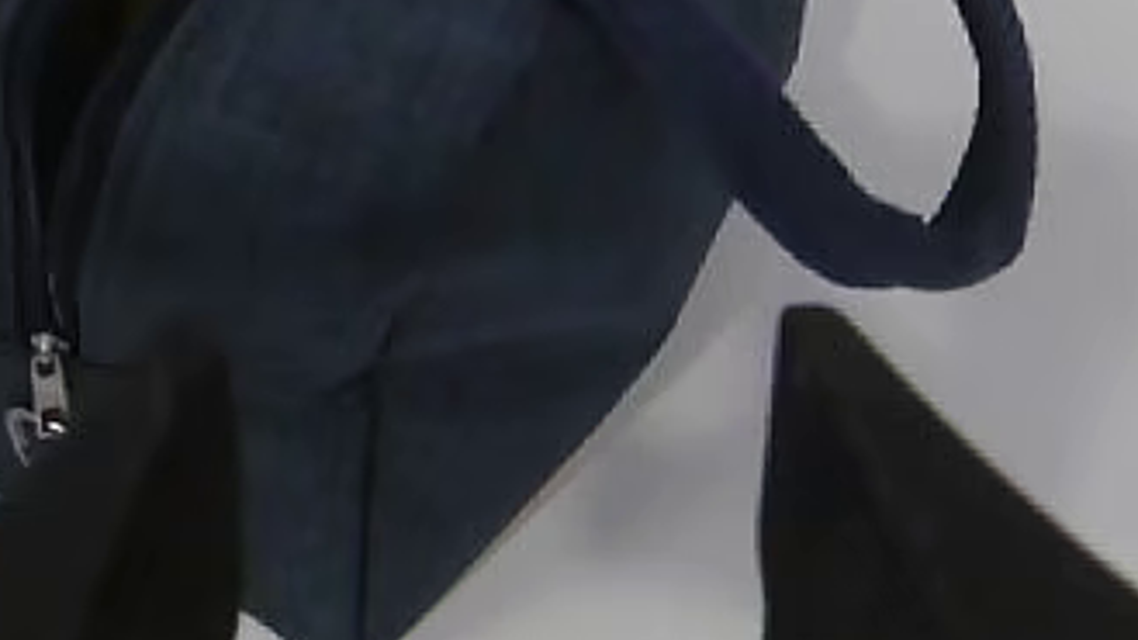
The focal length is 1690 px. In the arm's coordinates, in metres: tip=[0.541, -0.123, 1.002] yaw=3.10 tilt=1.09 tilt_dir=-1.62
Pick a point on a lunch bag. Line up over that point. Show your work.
Lunch bag: pixel (437, 64)
Where the gripper would land: below the image
Gap right in the image ≈ -0.004 m
Gap up in the image ≈ 0.088 m
Image right, in the arm's axes = (cos(yaw), sin(yaw)) = (cos(3.10), sin(3.10)) = (-0.999, 0.042)
Image up, in the arm's axes = (-sin(yaw), cos(yaw)) = (-0.042, -0.999)
Move = gap right · image right + gap up · image up = -0.004 · (-0.999, 0.042) + 0.088 · (-0.042, -0.999) = (0.000, -0.088) m
Target = tip + move = (0.541, -0.123) + (0.000, -0.088) = (0.541, -0.211) m
Length of the move = √(0.000² + (-0.088)²) = 0.088 m
Lined up already (within 0.02 m)? 0.088 ≥ 0.02, so no
